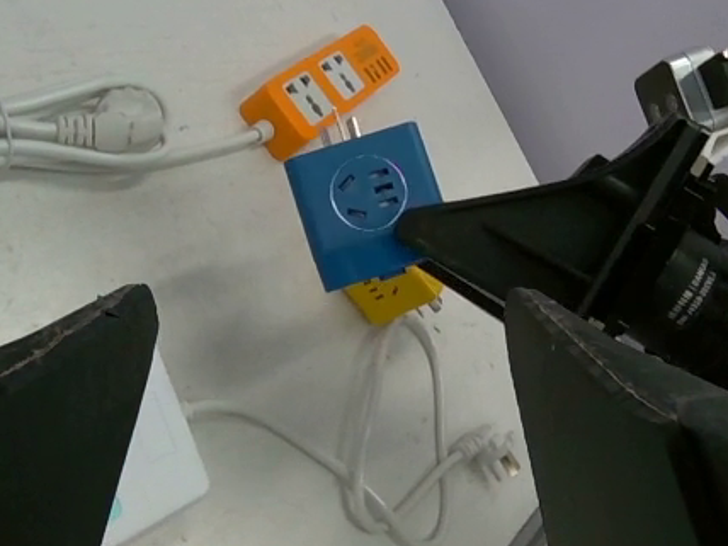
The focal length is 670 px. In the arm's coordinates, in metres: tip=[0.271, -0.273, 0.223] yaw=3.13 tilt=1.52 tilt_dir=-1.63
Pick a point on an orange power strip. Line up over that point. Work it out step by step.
Orange power strip: at (322, 102)
Going straight down, the gripper lands at: (3, 479)
Error right in the image ≈ 0.120 m
Error up in the image ≈ 0.265 m
Image right, in the arm's axes = (cos(yaw), sin(yaw)) = (cos(3.13), sin(3.13)) = (-1.000, 0.012)
Image up, in the arm's axes = (-sin(yaw), cos(yaw)) = (-0.012, -1.000)
Move = error right × image right + error up × image up = 0.120 × (-1.000, 0.012) + 0.265 × (-0.012, -1.000) = (-0.123, -0.264) m
Goal = tip + move = (0.271, -0.273) + (-0.123, -0.264) = (0.148, -0.537) m
Distance to move = √((-0.123)² + (-0.264)²) = 0.291 m
Lined up to begin with (within 0.02 m)? 0.291 ≥ 0.02, so no
